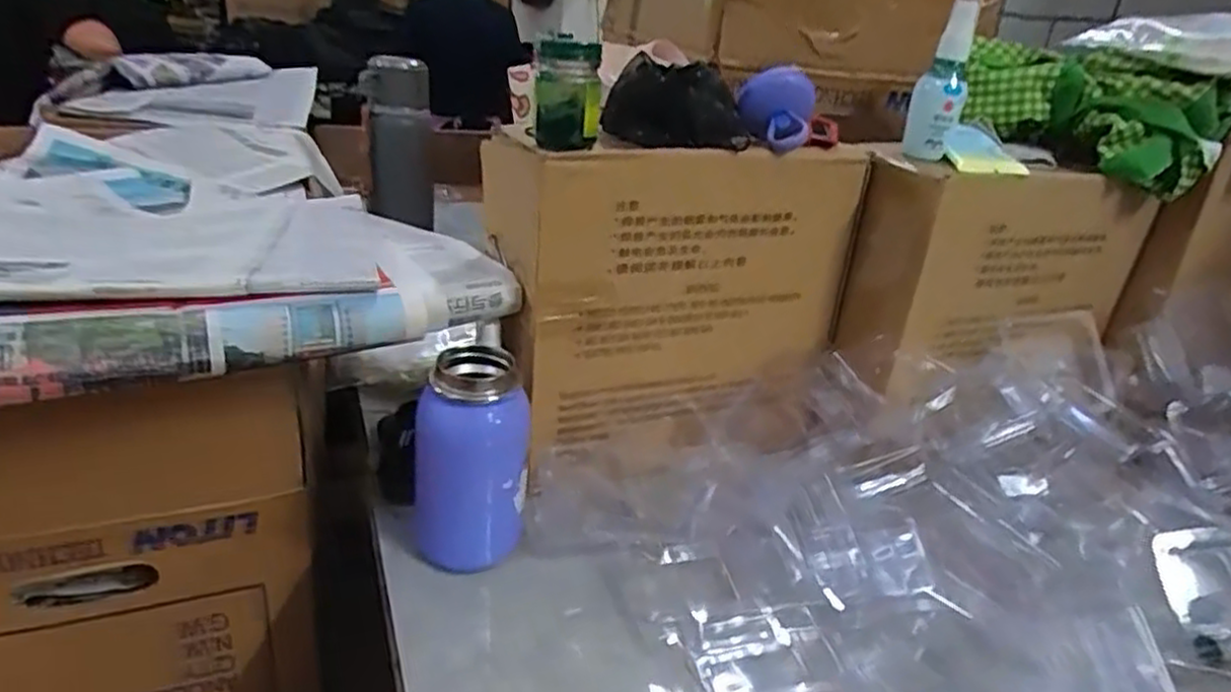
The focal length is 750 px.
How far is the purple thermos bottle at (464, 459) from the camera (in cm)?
50.3
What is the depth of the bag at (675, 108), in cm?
54.2
